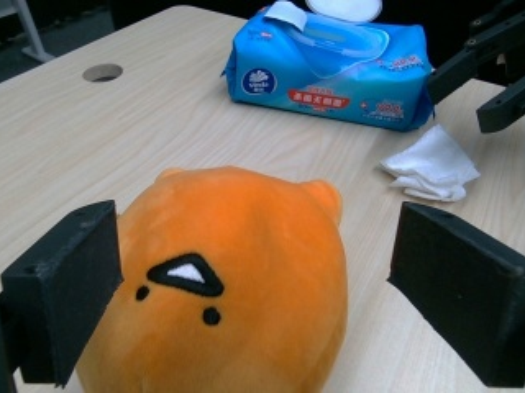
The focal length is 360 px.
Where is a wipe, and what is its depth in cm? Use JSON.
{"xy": [430, 164], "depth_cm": 29.0}
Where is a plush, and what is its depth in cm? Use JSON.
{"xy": [238, 271], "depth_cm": 12.9}
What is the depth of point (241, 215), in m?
0.145
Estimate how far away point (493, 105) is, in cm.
23.2
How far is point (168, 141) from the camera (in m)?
0.348
